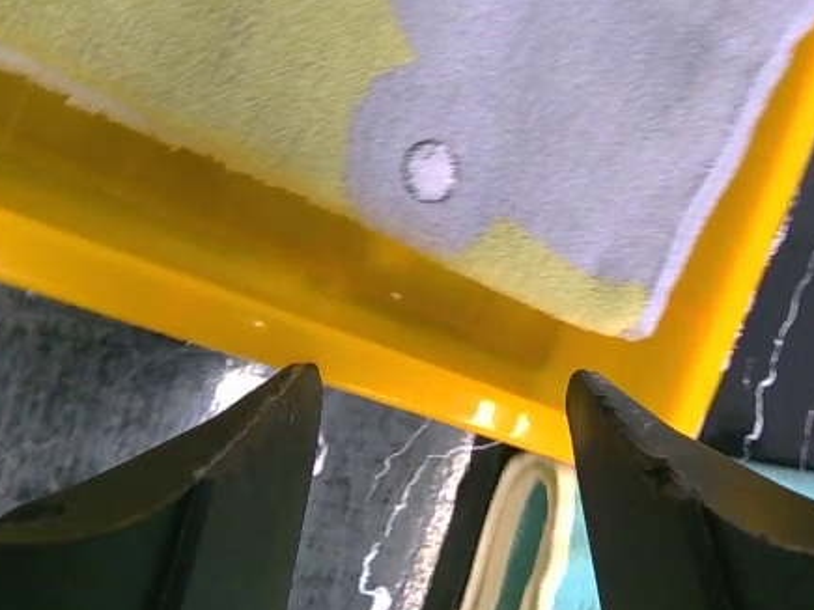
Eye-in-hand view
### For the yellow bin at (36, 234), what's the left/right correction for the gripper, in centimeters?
7.2 centimeters left

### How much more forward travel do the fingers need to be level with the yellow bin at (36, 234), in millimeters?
10 millimeters

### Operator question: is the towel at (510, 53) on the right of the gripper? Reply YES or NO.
YES

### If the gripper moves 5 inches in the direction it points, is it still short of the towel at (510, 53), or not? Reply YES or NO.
NO

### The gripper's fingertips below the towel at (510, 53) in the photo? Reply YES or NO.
YES

